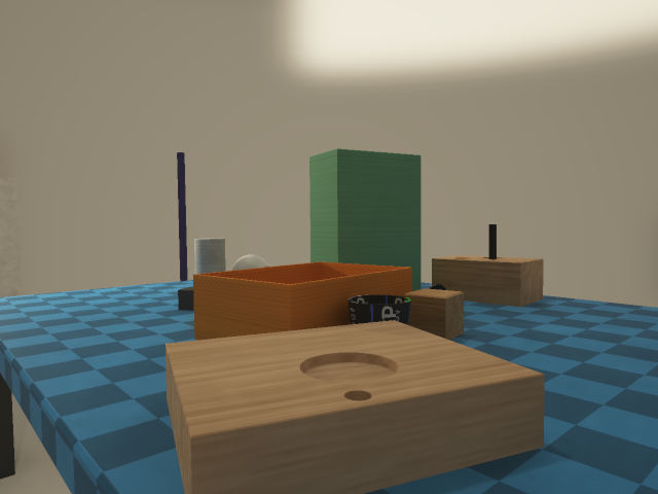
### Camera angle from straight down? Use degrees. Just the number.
87

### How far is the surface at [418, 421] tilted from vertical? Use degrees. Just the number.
0

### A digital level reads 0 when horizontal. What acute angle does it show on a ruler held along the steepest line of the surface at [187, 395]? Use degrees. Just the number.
0

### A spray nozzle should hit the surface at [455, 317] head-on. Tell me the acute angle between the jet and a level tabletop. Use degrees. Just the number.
0

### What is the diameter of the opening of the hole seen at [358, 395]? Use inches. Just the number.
0.4

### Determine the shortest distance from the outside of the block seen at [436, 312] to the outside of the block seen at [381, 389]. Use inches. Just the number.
3.3

